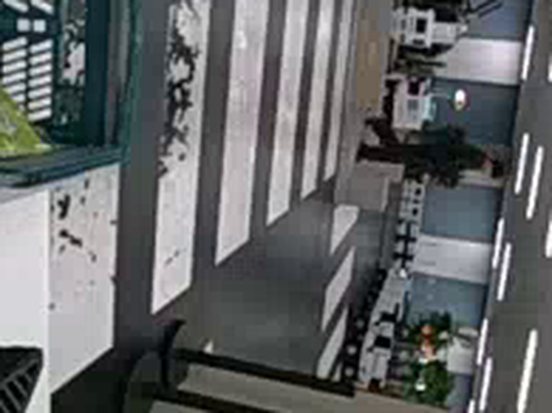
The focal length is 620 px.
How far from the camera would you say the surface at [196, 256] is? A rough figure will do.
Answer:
The estimated depth of the surface at [196, 256] from the camera is 3.1 meters.
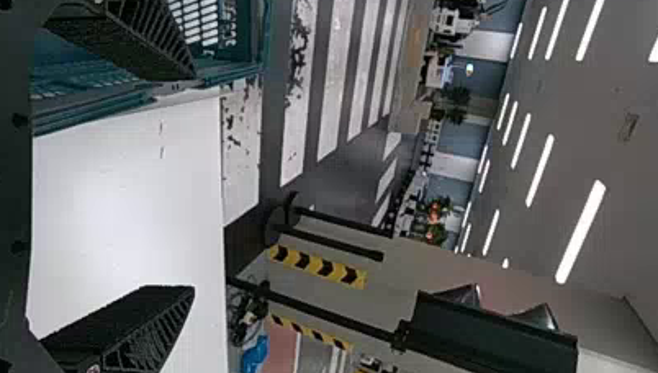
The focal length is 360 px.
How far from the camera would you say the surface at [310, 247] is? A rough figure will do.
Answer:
The estimated depth of the surface at [310, 247] from the camera is 2.8 meters.
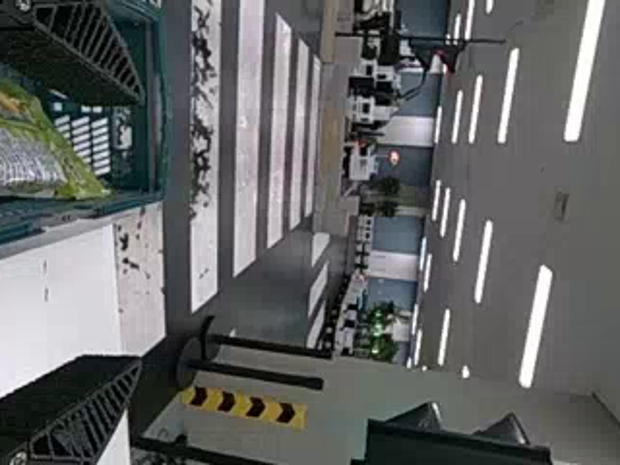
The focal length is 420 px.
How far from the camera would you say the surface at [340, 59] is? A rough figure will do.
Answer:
The estimated depth of the surface at [340, 59] from the camera is 6.2 meters.
